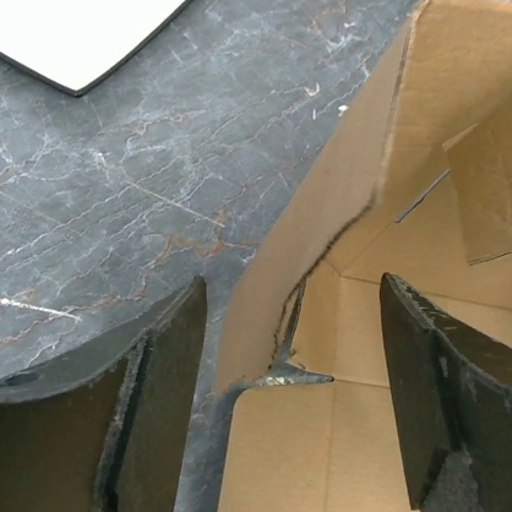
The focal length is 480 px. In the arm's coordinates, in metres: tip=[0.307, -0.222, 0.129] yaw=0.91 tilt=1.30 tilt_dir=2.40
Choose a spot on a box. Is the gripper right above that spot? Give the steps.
Box: at (500, 168)
Where the gripper would land: (233, 347)
Error right in the picture ~ 0.058 m
Error up in the picture ~ 0.035 m
Picture right, in the arm's axes = (cos(yaw), sin(yaw)) = (cos(0.91), sin(0.91)) = (0.614, 0.790)
Picture up, in the arm's axes = (-sin(yaw), cos(yaw)) = (-0.790, 0.614)
Move = error right * picture right + error up * picture up = 0.058 * (0.614, 0.790) + 0.035 * (-0.790, 0.614) = (0.008, 0.067) m
Target = tip + move = (0.307, -0.222) + (0.008, 0.067) = (0.315, -0.155) m
Length of the move = sqrt(0.008**2 + 0.067**2) = 0.067 m
Lined up (within 0.02 m)? 0.067 >= 0.02, so no
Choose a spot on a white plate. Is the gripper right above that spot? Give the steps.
White plate: at (64, 3)
Where the gripper would land: (233, 347)
Error right in the picture ~ -0.112 m
Error up in the picture ~ 0.186 m
Picture right, in the arm's axes = (cos(yaw), sin(yaw)) = (cos(0.91), sin(0.91)) = (0.614, 0.790)
Picture up, in the arm's axes = (-sin(yaw), cos(yaw)) = (-0.790, 0.614)
Move = error right * picture right + error up * picture up = -0.112 * (0.614, 0.790) + 0.186 * (-0.790, 0.614) = (-0.216, 0.026) m
Target = tip + move = (0.307, -0.222) + (-0.216, 0.026) = (0.091, -0.196) m
Length of the move = sqrt((-0.216)**2 + 0.026**2) = 0.218 m
Lined up (within 0.02 m)? 0.218 >= 0.02, so no
